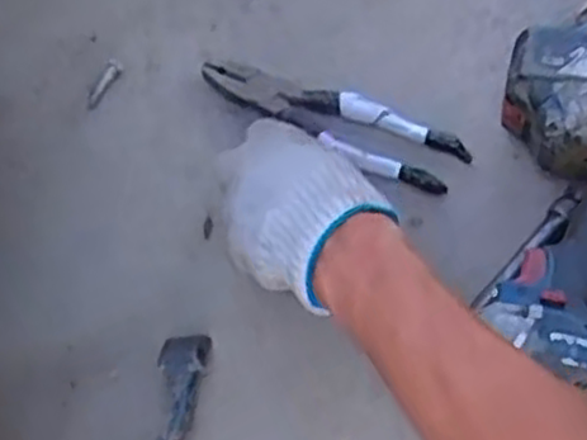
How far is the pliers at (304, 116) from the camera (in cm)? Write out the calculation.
Edges: (203, 78), (444, 184)
Real size parallel to the image plane ~ 19.2 cm
Size in the image = sqrt((444 - 203)**2 + (184 - 78)**2) = 263 px
Focal length ~ 910 px
Depth = focal length * real size / size in the image = 910 * 19.2 / 263 = 66.4 cm
